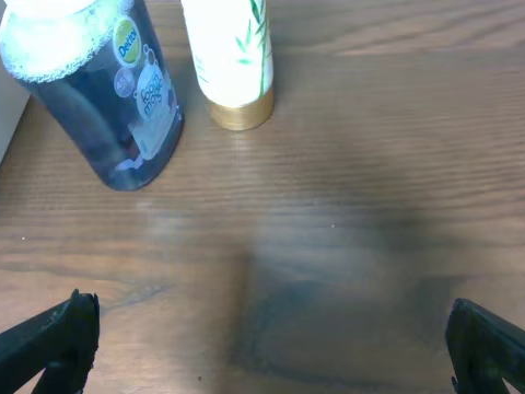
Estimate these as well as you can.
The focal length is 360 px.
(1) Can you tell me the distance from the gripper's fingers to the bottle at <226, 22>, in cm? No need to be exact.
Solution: Approximately 15 centimetres.
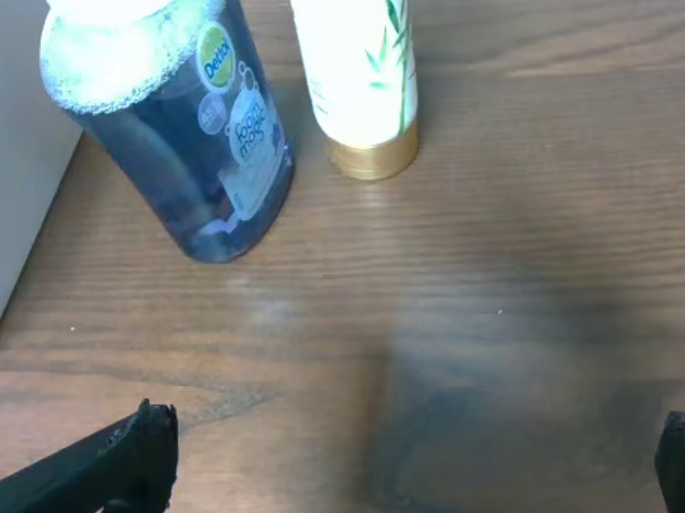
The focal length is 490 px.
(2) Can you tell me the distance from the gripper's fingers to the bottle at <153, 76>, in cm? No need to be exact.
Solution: Approximately 14 centimetres.
